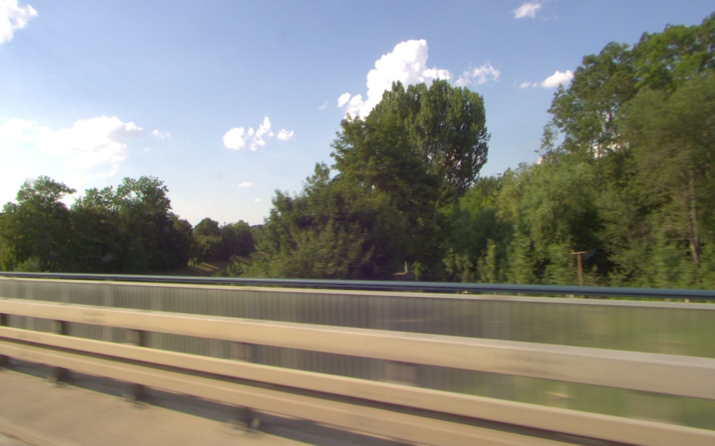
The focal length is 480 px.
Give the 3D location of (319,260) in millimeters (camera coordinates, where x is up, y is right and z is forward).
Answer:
(-1659, -1754, 21850)

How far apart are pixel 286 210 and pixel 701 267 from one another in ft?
91.8

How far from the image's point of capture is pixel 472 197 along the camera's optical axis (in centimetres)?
5178

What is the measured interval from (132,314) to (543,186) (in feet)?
131

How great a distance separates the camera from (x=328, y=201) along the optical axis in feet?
88.6

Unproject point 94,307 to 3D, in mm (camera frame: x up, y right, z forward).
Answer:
(-790, -2557, 4469)

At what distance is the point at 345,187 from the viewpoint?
30148 mm

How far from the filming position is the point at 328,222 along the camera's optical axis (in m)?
24.3

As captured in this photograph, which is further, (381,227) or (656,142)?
(656,142)

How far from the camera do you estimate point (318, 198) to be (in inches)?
1063

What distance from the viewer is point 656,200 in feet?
138

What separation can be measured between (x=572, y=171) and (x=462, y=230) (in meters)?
10.2

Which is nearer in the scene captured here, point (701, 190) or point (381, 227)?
point (381, 227)

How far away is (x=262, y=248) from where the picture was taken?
28.2 m

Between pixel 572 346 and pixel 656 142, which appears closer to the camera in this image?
pixel 572 346

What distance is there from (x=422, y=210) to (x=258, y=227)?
18335mm

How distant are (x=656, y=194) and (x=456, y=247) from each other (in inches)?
638

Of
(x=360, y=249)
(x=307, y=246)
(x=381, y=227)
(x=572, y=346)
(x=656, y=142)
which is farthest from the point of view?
(x=656, y=142)

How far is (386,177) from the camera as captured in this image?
42.0 m

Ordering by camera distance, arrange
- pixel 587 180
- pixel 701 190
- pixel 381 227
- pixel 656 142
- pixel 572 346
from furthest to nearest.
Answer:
pixel 587 180
pixel 656 142
pixel 701 190
pixel 381 227
pixel 572 346

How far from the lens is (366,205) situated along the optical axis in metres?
28.1

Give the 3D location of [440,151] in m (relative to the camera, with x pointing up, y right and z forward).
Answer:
(9.29, 11.14, 66.92)

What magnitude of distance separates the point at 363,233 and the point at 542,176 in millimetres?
23606
